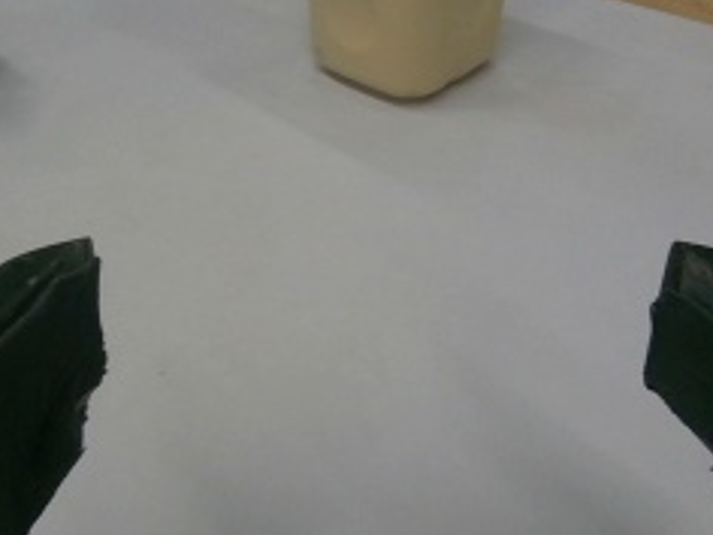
Operator: Quick one: depth of the spot at (430,385)?
Robot: Around 0.209 m
Operator: closer to camera: the spot at (654,28) or the spot at (113,285)?
Robot: The spot at (113,285)
Operator: Tell me how far into the scene the spot at (361,89) sits, measured from the camera.
Robot: Around 0.344 m
